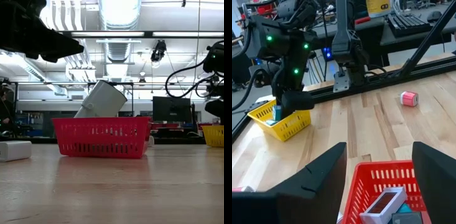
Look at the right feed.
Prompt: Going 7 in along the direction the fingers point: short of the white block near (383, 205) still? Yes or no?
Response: no

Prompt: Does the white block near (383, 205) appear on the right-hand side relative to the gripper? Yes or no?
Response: yes

